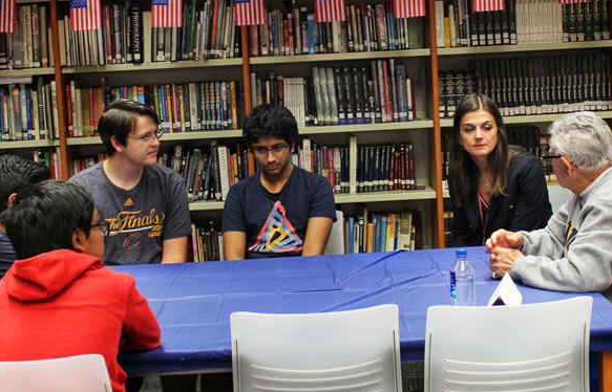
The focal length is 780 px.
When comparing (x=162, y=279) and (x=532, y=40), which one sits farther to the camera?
(x=532, y=40)

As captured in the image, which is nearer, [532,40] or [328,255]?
[328,255]

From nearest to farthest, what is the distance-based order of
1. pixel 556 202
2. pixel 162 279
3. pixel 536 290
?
pixel 536 290 → pixel 162 279 → pixel 556 202

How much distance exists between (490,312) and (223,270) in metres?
1.29

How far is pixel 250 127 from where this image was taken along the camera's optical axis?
3392 millimetres

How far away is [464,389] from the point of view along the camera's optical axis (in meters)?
2.08

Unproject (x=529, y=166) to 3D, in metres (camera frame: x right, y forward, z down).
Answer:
(0.97, 3.37, -0.13)

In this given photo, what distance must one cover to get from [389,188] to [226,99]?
1039mm

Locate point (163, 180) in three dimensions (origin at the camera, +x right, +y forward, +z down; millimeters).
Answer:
(-630, 3441, -67)

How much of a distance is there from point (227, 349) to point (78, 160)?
2.63m

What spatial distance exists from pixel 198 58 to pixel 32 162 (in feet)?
5.29

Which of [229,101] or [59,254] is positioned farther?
[229,101]

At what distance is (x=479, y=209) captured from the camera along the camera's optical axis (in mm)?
3469

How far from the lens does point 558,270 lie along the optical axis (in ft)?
8.06

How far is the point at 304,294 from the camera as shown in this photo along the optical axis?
2.62m

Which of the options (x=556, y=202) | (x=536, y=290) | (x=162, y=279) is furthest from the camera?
(x=556, y=202)

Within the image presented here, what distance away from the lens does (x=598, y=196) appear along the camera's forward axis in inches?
96.9

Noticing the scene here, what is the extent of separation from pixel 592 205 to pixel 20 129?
3109 millimetres

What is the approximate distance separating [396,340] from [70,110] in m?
2.85

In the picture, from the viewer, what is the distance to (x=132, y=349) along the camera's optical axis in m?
2.17

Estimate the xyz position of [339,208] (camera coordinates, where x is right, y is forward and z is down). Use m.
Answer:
(0.20, 4.62, 0.07)

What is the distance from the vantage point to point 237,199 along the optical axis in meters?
3.45

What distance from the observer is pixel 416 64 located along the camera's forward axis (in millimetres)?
4544
